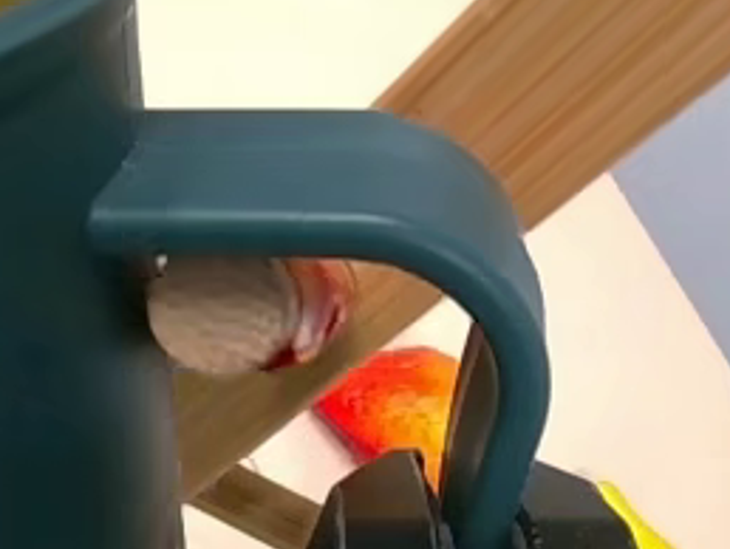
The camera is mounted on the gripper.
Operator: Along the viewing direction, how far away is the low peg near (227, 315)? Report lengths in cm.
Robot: Somewhere near 8.0 centimetres.
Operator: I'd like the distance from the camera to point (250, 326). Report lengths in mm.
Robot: Depth: 80 millimetres.
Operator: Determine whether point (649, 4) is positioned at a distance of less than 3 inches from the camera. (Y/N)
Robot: N
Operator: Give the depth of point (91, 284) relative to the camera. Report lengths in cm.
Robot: The depth is 7.4 centimetres.
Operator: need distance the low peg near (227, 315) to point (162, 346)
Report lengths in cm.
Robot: Approximately 0.6 centimetres.
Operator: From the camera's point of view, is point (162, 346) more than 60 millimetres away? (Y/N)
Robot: Y
